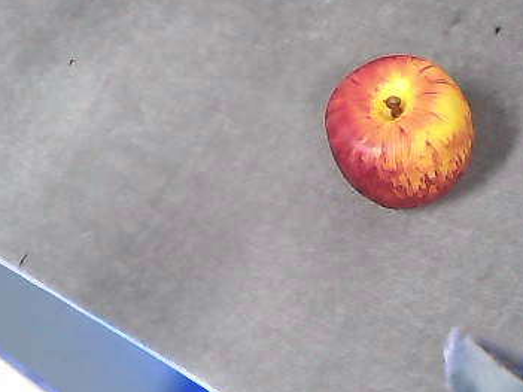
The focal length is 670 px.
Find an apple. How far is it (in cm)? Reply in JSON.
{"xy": [400, 130], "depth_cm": 31.2}
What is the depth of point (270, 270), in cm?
38.4
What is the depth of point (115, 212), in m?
0.44
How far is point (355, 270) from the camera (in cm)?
36.4
